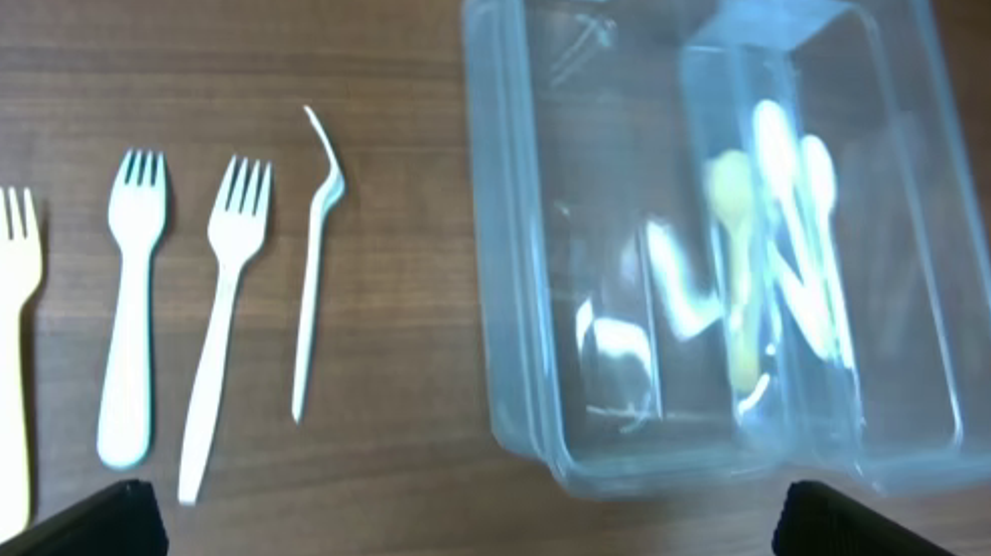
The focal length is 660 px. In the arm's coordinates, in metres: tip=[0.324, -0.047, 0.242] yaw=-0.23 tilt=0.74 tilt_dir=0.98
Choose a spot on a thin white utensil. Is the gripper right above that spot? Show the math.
Thin white utensil: at (135, 216)
Where the gripper would land: (317, 453)
Error right in the image ≈ -0.097 m
Error up in the image ≈ 0.114 m
Image right, in the arm's axes = (cos(yaw), sin(yaw)) = (cos(-0.23), sin(-0.23)) = (0.974, -0.228)
Image up, in the arm's axes = (-sin(yaw), cos(yaw)) = (0.228, 0.974)
Move = error right · image right + error up · image up = -0.097 · (0.974, -0.228) + 0.114 · (0.228, 0.974) = (-0.068, 0.133) m
New position = tip + move = (0.324, -0.047) + (-0.068, 0.133) = (0.256, 0.086) m
Distance to move = √((-0.068)² + 0.133²) = 0.149 m
Lined up (within 0.02 m)? 0.149 ≥ 0.02, so no
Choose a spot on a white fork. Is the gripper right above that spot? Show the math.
White fork: at (238, 220)
Where the gripper would land: (317, 453)
Error right in the image ≈ -0.048 m
Error up in the image ≈ 0.116 m
Image right, in the arm's axes = (cos(yaw), sin(yaw)) = (cos(-0.23), sin(-0.23)) = (0.974, -0.228)
Image up, in the arm's axes = (-sin(yaw), cos(yaw)) = (0.228, 0.974)
Move = error right · image right + error up · image up = -0.048 · (0.974, -0.228) + 0.116 · (0.228, 0.974) = (-0.020, 0.124) m
New position = tip + move = (0.324, -0.047) + (-0.020, 0.124) = (0.304, 0.077) m
Distance to move = √((-0.020)² + 0.124²) = 0.126 m
Lined up (within 0.02 m)? 0.126 ≥ 0.02, so no
